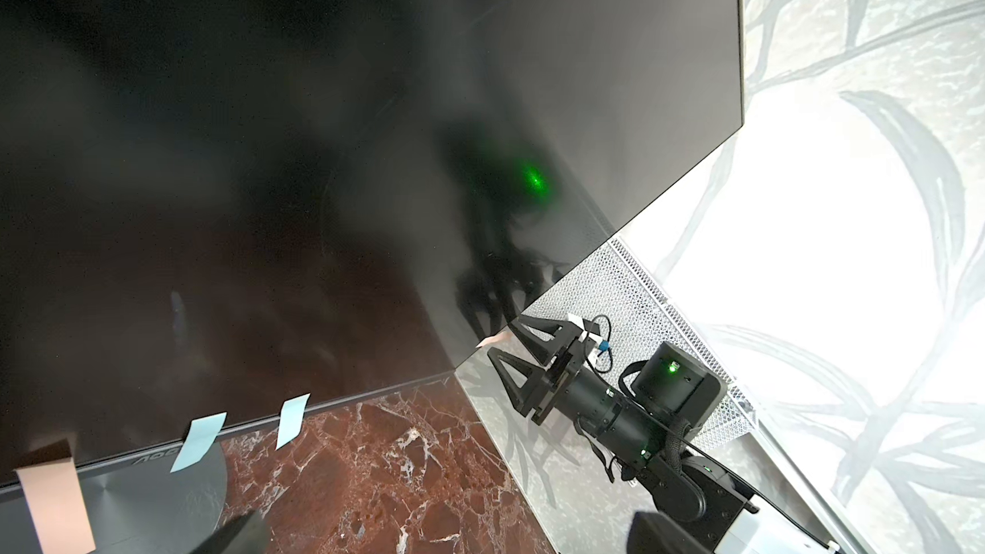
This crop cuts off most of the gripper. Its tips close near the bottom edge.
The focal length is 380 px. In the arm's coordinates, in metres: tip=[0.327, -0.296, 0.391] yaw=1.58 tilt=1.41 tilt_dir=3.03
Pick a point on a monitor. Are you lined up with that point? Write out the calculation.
Monitor: at (198, 153)
Where the gripper would land if lowered straight down: below the image
Error right in the image ≈ -0.094 m
Error up in the image ≈ 0.064 m
Image right, in the arm's axes = (cos(yaw), sin(yaw)) = (cos(1.58), sin(1.58)) = (-0.009, 1.000)
Image up, in the arm's axes = (-sin(yaw), cos(yaw)) = (-1.000, -0.009)
Move = error right · image right + error up · image up = -0.094 · (-0.009, 1.000) + 0.064 · (-1.000, -0.009) = (-0.063, -0.095) m
New position = tip + move = (0.327, -0.296) + (-0.063, -0.095) = (0.264, -0.391) m
Length of the move = √((-0.063)² + (-0.095)²) = 0.114 m
Lined up (within 0.02 m)? 0.114 ≥ 0.02, so no
